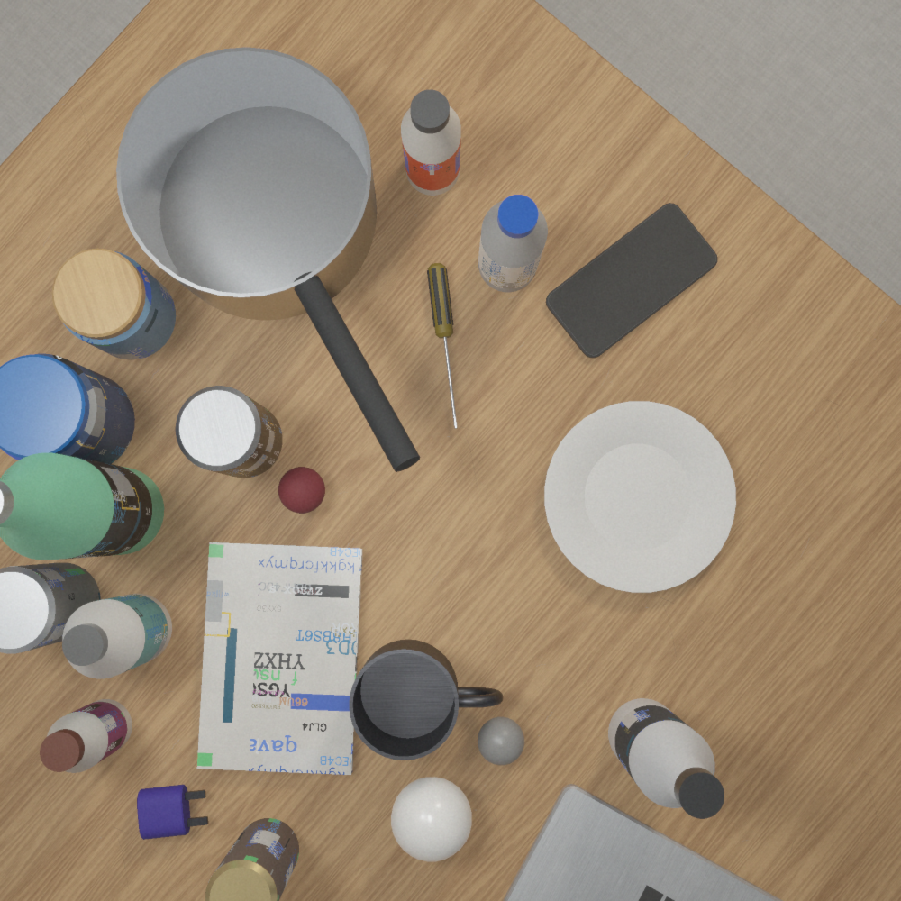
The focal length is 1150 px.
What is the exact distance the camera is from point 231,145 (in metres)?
1.02

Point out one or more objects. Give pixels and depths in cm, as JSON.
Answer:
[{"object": "bottle", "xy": [432, 143], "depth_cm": 90.2}, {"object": "ball", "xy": [301, 489], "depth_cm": 96.1}]

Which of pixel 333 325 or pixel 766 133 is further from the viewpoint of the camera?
pixel 766 133

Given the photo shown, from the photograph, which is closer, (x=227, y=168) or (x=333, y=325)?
(x=333, y=325)

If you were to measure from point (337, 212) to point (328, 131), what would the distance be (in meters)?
0.07

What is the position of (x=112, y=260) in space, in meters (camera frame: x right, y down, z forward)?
(-0.266, -0.149, 0.906)

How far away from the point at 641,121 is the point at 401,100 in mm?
215

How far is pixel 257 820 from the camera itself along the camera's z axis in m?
0.98

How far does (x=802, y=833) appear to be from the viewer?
981 mm

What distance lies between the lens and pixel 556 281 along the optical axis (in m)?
1.01

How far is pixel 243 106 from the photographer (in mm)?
1016

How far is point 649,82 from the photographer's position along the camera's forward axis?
1.98m

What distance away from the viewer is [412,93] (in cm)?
102.6

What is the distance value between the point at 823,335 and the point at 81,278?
627 millimetres

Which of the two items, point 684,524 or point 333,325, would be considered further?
point 684,524

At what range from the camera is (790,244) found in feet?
3.33

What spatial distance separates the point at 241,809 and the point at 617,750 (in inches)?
12.71

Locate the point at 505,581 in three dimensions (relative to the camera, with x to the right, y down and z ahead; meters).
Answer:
(0.047, 0.113, 0.996)
